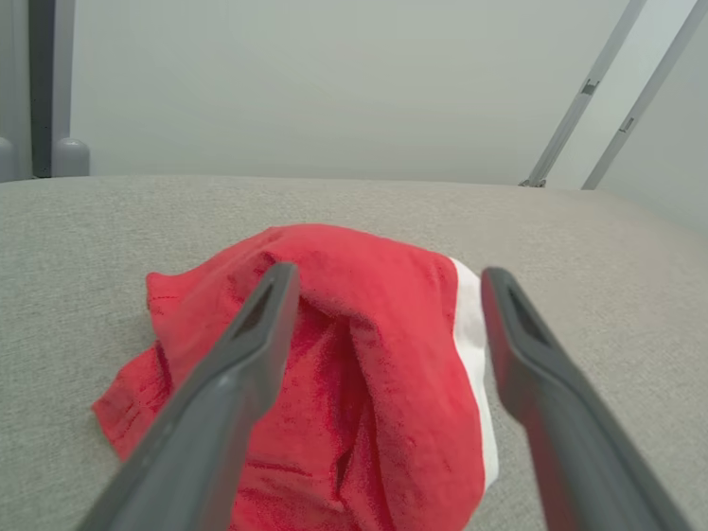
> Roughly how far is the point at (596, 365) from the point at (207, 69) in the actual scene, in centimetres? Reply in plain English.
Between the point at (596, 365) and the point at (207, 69), the distance is 58.2 cm.
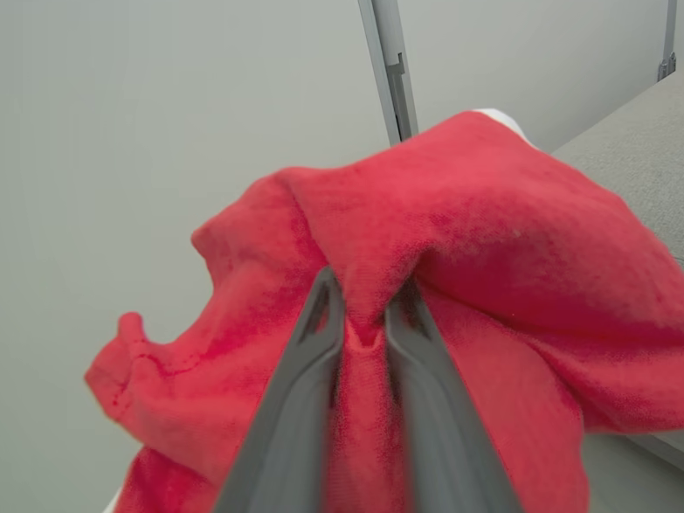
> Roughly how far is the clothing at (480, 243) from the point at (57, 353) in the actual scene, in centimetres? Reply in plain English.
Between the clothing at (480, 243) and the point at (57, 353), the distance is 60.5 cm.
